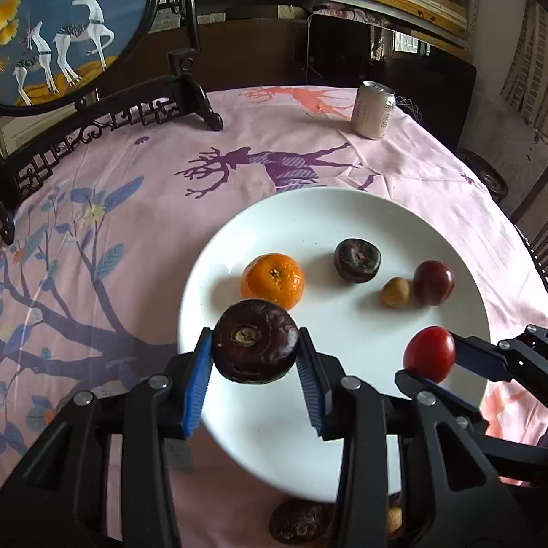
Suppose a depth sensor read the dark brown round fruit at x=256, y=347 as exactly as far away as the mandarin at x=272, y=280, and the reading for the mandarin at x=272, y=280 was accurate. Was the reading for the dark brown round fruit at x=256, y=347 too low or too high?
too high
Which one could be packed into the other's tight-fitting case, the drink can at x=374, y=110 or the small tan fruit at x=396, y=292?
the small tan fruit
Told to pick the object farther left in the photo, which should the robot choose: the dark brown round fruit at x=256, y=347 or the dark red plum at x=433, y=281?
the dark brown round fruit
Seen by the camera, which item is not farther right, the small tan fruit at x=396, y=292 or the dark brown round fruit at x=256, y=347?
the dark brown round fruit
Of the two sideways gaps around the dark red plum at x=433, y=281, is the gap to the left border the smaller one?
no
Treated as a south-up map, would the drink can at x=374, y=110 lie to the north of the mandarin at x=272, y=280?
no
